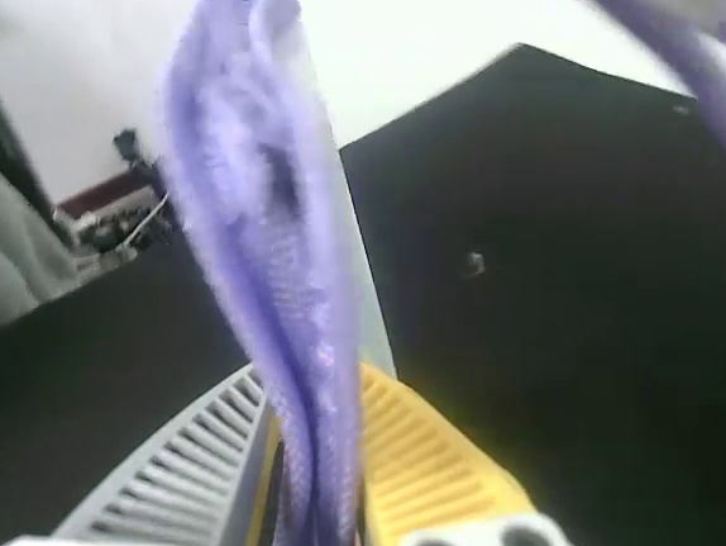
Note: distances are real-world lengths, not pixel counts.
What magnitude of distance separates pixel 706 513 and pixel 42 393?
1.130ft

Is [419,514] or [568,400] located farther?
[568,400]

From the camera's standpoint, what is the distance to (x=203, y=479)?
9.4 cm

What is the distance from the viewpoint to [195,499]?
0.090 m

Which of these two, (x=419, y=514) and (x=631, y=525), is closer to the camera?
(x=419, y=514)

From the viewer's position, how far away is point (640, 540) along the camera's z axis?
229 millimetres

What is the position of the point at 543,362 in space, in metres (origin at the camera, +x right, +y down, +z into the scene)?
(0.092, 0.046, 0.294)

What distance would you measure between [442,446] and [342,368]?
0.023 m

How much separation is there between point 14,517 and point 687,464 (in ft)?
1.030

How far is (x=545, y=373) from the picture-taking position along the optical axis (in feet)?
0.949

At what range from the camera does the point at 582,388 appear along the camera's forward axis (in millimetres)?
280

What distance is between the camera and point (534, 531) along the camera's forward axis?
84mm

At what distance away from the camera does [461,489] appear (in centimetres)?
9.3

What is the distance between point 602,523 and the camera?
235 millimetres

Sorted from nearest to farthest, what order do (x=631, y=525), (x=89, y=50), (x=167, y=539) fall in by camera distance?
(x=167, y=539)
(x=631, y=525)
(x=89, y=50)

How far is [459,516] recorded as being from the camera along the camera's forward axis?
0.086 meters

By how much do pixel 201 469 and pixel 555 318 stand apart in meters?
0.254

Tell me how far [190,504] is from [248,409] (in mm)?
26

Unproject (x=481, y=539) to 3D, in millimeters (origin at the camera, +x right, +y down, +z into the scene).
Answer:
(16, 36, 79)

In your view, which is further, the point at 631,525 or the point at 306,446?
the point at 631,525

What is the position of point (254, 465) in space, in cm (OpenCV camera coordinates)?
(-1.9, 3.4, 10.2)

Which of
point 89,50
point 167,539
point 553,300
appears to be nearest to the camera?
point 167,539

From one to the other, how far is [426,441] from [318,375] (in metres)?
0.024
